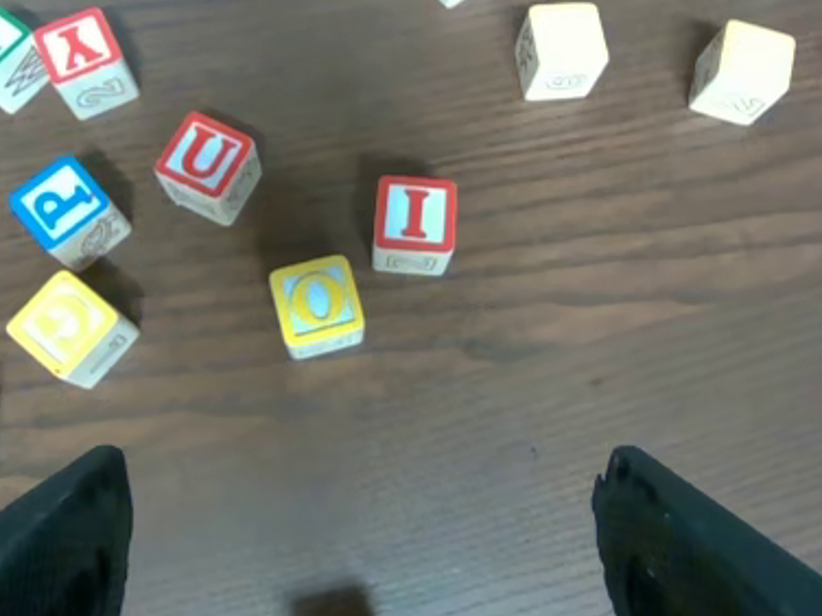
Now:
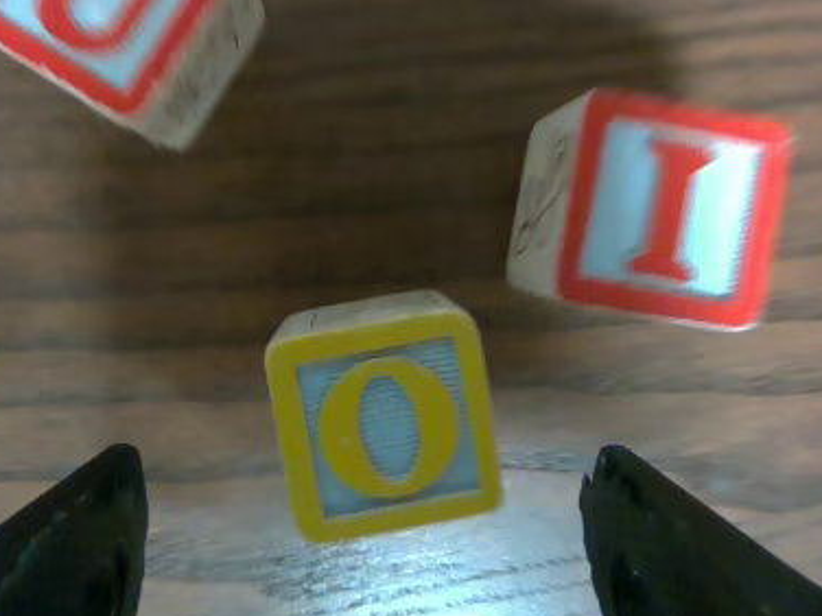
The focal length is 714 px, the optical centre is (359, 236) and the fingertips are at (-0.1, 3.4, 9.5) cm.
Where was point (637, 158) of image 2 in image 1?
[402, 196]
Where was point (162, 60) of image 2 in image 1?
[227, 179]
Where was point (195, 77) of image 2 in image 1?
[238, 189]
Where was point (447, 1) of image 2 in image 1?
[337, 160]
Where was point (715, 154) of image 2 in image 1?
[429, 193]
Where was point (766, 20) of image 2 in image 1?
[470, 156]
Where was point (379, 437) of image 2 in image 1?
[313, 304]
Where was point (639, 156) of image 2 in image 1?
[402, 196]
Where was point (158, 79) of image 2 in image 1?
[225, 186]
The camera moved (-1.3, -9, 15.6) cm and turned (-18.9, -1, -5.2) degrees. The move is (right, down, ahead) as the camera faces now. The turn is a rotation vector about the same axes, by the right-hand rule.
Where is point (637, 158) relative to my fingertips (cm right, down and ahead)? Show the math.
In image 1: (402, 196)
Lens distortion: small
Without the rotation = (402, 196) rotated by (18.9, 1, 5.2) degrees = (433, -49)
Parallax in y = -49 - 158 = -207 px
Pixels from centre = -49 - 236 = -285 px
Depth = (focal length * move down - pixels from centre * move ahead) / parallax = (714 * (-9) - (-285) * 15.6) / (-207) = (-6426 - (-4446)) / (-207) = -1980 / (-207) = 9.6 cm
Right of the camera = (x - centre x) * depth / focal length = (637 - 359) * 9.6 / 714 = 3.7 cm
Down from the camera = (y - centre y) * depth / focal length = (158 - 236) * 9.6 / 714 = -1.0 cm
Offset = (right, down, depth) - fingertips = (3.7, -1.0, 9.6) - (-0.1, 3.4, 9.5) = (3.8, -4.4, 0.1) cm
Would closing now pinch that exact spot? no
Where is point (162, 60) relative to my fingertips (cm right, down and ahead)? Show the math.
In image 1: (227, 179)
Lens distortion: small
Without the rotation = (227, 179) rotated by (18.9, 1, 5.2) degrees = (246, -86)
Parallax in y = -86 - 60 = -146 px
Pixels from centre = -86 - 236 = -322 px
Depth = (focal length * move down - pixels from centre * move ahead) / parallax = (714 * (-9) - (-322) * 15.6) / (-146) = (-6426 - (-5023.2)) / (-146) = -1402.8 / (-146) = 9.6 cm
Right of the camera = (x - centre x) * depth / focal length = (162 - 359) * 9.6 / 714 = -2.6 cm
Down from the camera = (y - centre y) * depth / focal length = (60 - 236) * 9.6 / 714 = -2.4 cm
Offset = (right, down, depth) - fingertips = (-2.6, -2.4, 9.6) - (-0.1, 3.4, 9.5) = (-2.5, -5.8, 0.1) cm
Would closing now pinch that exact spot? no
